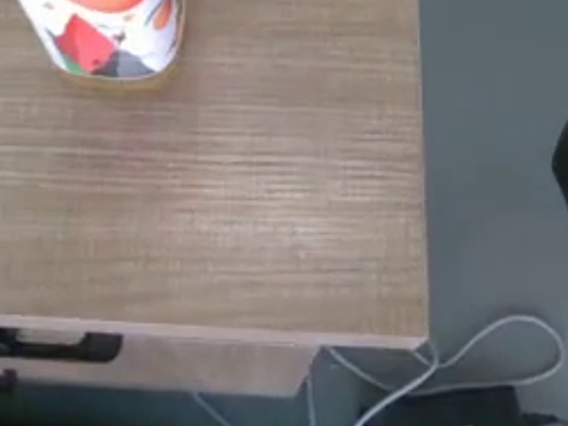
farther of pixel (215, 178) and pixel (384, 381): pixel (384, 381)
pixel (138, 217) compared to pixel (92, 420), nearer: pixel (138, 217)
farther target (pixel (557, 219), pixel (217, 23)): pixel (557, 219)
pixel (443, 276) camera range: 1.065 metres
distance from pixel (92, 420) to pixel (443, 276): 0.519 metres
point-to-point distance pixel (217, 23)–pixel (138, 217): 0.104 metres
